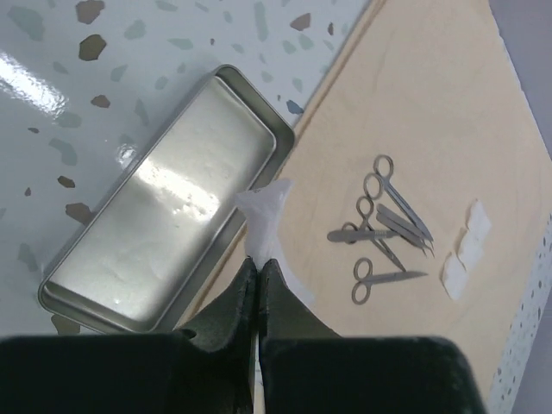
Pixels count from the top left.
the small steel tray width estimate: 9.4 centimetres
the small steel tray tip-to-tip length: 20.5 centimetres
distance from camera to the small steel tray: 24.2 centimetres
